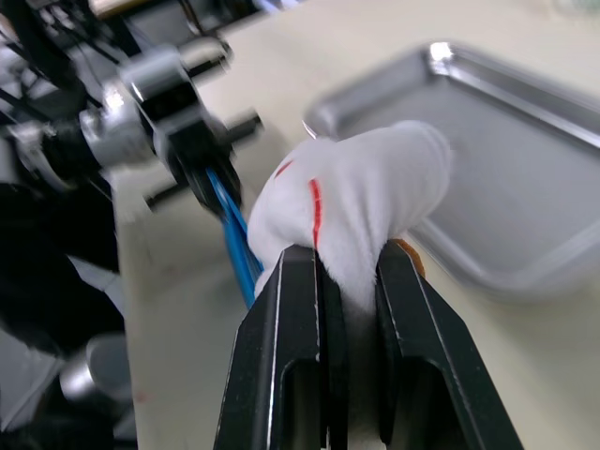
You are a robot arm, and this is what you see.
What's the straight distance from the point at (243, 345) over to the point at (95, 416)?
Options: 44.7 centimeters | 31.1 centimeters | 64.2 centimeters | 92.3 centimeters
44.7 centimeters
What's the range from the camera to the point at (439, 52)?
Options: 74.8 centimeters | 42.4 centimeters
42.4 centimeters
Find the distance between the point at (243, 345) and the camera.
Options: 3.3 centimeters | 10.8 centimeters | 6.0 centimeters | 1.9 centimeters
6.0 centimeters
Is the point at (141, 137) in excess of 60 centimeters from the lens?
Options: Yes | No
No
